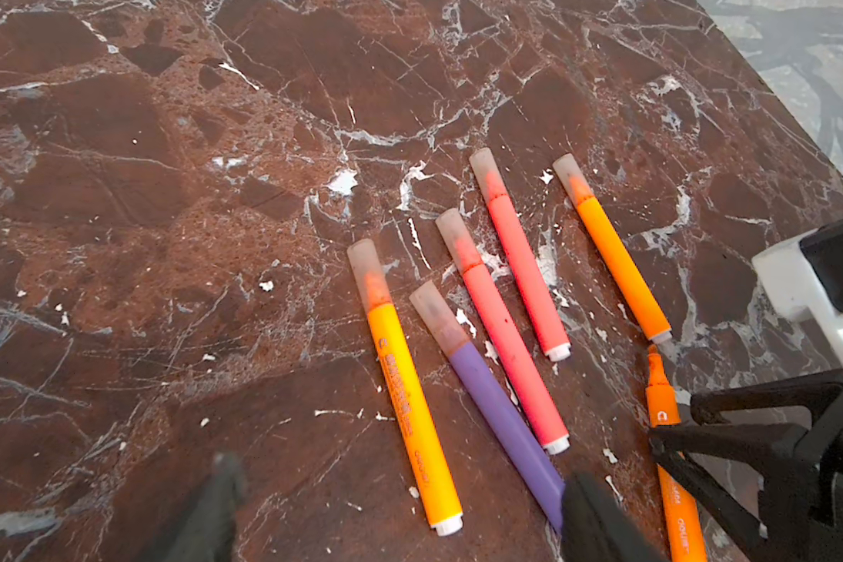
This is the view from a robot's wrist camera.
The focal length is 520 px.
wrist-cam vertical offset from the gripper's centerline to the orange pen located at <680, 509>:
0.16m down
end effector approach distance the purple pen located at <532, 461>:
0.11m
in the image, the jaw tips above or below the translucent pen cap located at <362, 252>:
below
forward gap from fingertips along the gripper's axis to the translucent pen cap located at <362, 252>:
0.18m
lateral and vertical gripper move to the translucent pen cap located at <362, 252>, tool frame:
0.02m left and 0.06m down
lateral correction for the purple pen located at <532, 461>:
right
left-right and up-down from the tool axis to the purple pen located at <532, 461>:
0.07m right and 0.13m down
